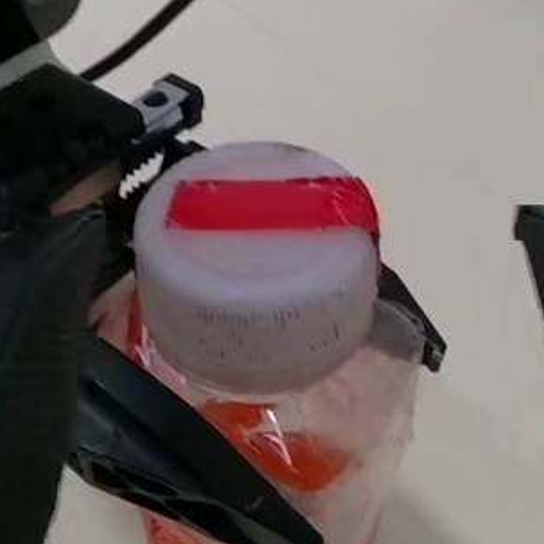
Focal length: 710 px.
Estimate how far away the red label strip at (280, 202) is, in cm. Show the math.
Actual size ≈ 3.3 cm
Opposite edges: (173, 198), (374, 207)
Size in pixels = √((374 − 173)² + (207 − 198)²) = 201 px
Distance = focal length × actual size ÷ size in pixels = 710 × 3.3 ÷ 201 = 11.7 cm
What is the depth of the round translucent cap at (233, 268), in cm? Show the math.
Actual size ≈ 3.8 cm
Opposite edges: (137, 268), (377, 268)
Size in pixels = 377 − 137 = 240 px
Distance = focal length × actual size ÷ size in pixels = 710 × 3.8 ÷ 240 = 11.2 cm
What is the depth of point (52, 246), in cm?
8.5
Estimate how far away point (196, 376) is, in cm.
11.6
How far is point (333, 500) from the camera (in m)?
0.126
